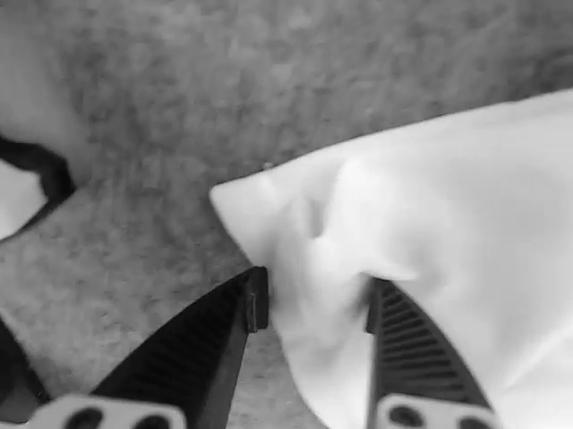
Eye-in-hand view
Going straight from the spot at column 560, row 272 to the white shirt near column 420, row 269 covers 36 mm.
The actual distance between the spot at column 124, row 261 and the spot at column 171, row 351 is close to 47 mm.
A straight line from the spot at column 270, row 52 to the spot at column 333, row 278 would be 58 mm long.
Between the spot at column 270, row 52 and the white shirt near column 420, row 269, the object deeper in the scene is the white shirt near column 420, row 269.
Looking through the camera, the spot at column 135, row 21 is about 81 mm away.
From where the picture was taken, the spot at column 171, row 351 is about 91 mm away.
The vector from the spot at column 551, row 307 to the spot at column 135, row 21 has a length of 126 mm.
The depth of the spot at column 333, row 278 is 107 mm.
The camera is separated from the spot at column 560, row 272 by 106 mm.
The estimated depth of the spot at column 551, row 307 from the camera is 113 mm.
